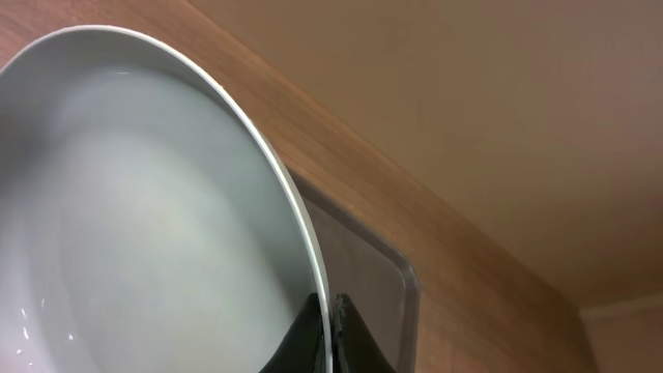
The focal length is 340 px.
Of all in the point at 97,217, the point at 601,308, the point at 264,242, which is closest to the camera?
the point at 264,242

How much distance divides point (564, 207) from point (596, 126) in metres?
0.176

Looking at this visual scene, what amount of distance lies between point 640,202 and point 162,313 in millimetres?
747

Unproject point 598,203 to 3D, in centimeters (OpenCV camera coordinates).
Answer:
(48.2, 3.2, 59.4)

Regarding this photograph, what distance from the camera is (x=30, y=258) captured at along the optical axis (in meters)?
0.146

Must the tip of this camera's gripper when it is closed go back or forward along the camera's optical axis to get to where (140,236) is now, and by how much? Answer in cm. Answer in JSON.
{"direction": "forward", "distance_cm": 2.5}

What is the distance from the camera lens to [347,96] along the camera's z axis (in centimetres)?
57.1

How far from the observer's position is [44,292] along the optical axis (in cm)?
15.1

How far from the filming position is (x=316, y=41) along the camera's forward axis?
1.703ft

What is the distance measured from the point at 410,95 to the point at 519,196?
291 mm

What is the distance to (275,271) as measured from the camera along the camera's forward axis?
3.97 inches

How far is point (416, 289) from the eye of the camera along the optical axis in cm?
47.5

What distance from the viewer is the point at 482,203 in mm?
659

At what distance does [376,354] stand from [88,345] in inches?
6.08

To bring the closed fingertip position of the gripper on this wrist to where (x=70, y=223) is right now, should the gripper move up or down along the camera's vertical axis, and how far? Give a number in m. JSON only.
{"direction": "up", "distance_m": 0.020}

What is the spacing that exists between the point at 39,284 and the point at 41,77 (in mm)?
97

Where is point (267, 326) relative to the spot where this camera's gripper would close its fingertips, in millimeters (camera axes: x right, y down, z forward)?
(-19, 11, 14)

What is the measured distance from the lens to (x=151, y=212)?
0.114 meters

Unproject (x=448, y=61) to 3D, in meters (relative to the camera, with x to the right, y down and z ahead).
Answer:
(0.176, -0.182, 0.492)

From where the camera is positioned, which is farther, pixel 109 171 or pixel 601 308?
pixel 601 308

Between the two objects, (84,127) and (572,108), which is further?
(572,108)

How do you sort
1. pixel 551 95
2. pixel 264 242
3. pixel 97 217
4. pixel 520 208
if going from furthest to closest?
pixel 520 208 > pixel 551 95 > pixel 97 217 > pixel 264 242

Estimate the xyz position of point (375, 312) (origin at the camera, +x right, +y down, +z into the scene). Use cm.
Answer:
(6.0, 16.1, 42.5)

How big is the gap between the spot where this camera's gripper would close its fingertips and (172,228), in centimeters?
5.9

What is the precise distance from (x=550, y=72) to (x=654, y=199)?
314mm

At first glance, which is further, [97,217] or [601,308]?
[601,308]

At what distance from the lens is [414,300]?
464 mm
